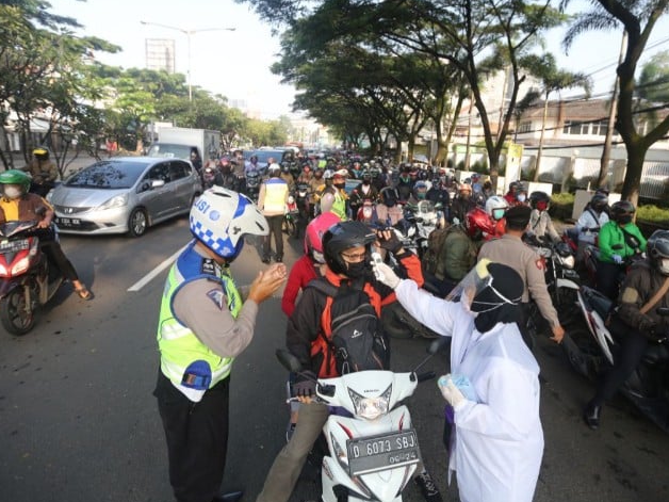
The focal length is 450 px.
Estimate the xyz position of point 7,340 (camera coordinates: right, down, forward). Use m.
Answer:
(-3.29, 0.90, 4.80)

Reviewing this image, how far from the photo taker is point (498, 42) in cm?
1814

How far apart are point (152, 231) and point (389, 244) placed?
714 centimetres

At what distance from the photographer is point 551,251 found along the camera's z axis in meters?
5.72

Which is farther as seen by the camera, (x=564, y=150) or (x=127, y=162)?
(x=564, y=150)

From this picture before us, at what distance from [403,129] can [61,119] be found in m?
29.5

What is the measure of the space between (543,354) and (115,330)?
4.68m

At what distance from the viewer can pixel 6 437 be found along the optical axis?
3.27 m

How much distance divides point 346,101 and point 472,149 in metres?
17.5

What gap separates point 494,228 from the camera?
481cm

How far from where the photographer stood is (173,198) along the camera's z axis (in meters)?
10.8

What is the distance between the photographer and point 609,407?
12.5 ft

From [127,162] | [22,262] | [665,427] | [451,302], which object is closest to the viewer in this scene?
[451,302]

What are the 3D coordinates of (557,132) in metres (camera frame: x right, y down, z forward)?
(24.08, -12.75, 46.47)

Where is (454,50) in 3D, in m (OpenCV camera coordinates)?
(5.14, -8.56, 18.71)

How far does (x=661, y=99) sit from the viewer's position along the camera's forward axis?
17.6 metres

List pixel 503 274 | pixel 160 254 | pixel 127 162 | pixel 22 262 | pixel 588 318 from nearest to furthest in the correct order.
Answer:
pixel 503 274
pixel 588 318
pixel 22 262
pixel 160 254
pixel 127 162

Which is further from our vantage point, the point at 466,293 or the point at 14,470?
the point at 14,470

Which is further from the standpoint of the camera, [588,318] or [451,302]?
[588,318]

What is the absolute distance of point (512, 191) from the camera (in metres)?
7.85

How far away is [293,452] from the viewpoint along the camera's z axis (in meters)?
2.30

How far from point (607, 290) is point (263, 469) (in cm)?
429

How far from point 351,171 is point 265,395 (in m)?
16.6
